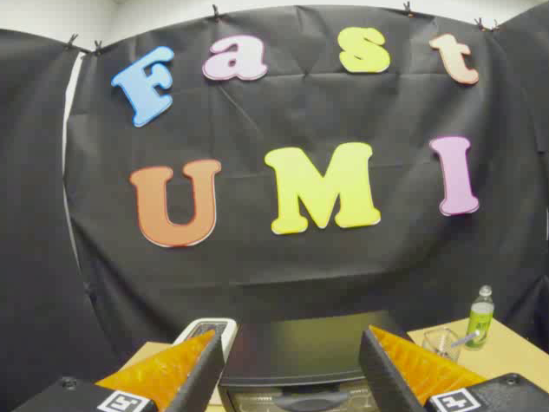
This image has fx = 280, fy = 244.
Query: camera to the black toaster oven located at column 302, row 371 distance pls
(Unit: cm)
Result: 35.7 centimeters.
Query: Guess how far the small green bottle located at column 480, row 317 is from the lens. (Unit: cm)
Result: 48.3 centimeters.
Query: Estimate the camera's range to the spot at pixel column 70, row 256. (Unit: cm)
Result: 82.2 centimeters.
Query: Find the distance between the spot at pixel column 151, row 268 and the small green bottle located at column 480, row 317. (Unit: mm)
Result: 967 millimeters.
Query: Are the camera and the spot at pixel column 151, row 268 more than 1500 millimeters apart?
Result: No.
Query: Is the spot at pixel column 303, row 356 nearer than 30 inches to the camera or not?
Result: Yes.
